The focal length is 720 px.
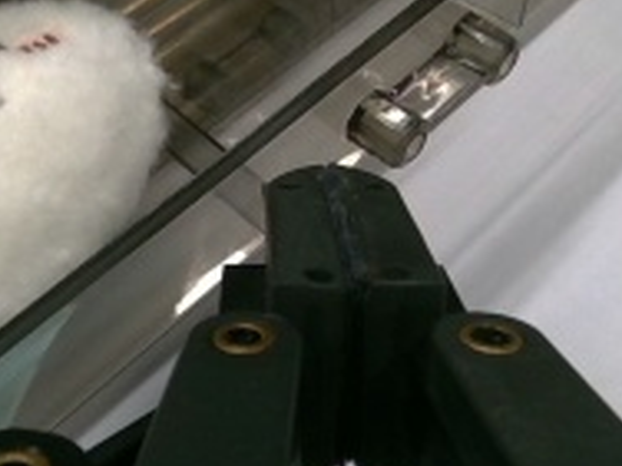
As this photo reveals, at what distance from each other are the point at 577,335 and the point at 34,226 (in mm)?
109

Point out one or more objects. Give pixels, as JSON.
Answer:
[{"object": "clear drawer handle", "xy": [435, 87]}]

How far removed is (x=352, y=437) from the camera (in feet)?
0.283

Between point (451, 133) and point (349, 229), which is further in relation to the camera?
point (451, 133)

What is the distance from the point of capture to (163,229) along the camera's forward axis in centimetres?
9.7

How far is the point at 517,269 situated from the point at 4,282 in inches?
4.24

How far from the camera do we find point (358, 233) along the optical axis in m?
0.089

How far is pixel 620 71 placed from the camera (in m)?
0.190

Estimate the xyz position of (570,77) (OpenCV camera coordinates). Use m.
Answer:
(0.068, -0.041, 0.190)

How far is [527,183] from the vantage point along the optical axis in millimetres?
173

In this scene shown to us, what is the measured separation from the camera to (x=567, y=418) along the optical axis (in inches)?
2.44

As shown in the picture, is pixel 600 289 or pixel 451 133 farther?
pixel 451 133

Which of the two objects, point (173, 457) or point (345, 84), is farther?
point (345, 84)

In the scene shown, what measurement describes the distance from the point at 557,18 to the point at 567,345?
99 mm

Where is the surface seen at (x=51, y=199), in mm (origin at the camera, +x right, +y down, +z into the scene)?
(-38, -5, 104)

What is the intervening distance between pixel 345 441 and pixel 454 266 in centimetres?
8.3

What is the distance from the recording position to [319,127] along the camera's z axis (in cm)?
10.1

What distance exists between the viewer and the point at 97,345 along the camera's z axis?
0.112 meters
